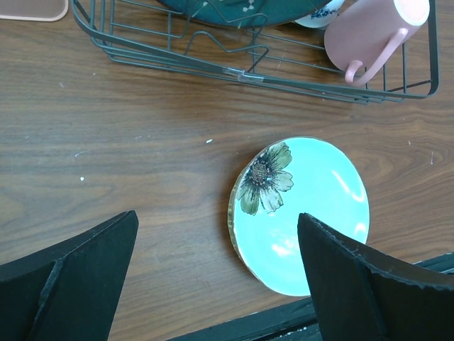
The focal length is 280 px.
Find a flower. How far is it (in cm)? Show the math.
Pixel: (265, 177)
Edges: (251, 214), (286, 145)
Apparent size = √((286 - 251)² + (214 - 145)²) = 77 px
Real size ≈ 9.7 cm
Distance from the camera = focal length · real size / apparent size = 280 · 9.7 / 77 = 35.3 cm
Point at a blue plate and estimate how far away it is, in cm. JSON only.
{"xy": [301, 174], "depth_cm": 36.7}
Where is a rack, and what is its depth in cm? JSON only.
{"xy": [139, 33], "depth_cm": 32.8}
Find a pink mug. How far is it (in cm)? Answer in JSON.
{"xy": [363, 37], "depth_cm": 34.3}
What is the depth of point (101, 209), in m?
0.30
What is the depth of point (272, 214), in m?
0.35
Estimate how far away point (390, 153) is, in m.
0.46
